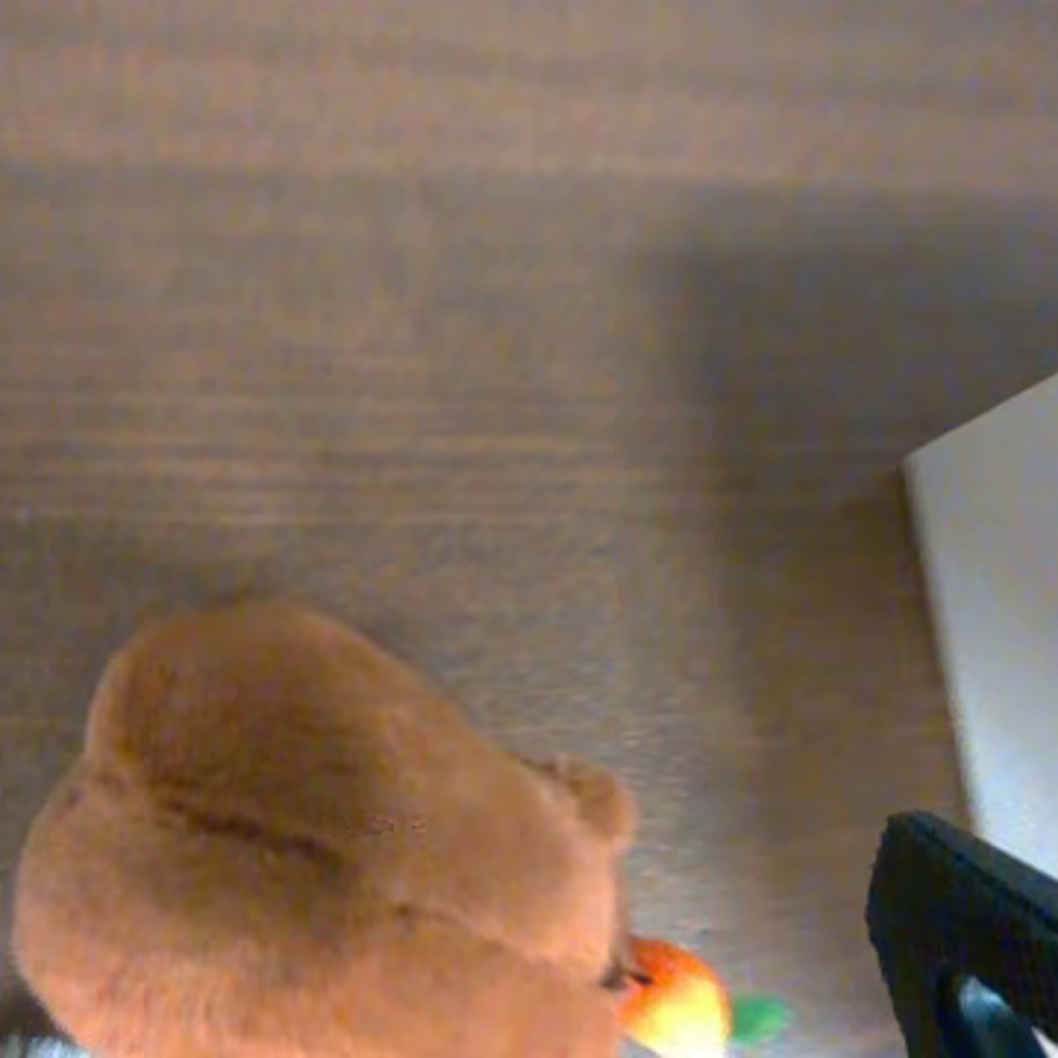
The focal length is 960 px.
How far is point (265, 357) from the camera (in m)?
0.250
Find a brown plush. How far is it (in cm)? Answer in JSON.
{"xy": [318, 880], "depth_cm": 13.0}
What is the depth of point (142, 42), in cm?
27.2
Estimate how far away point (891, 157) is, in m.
0.307
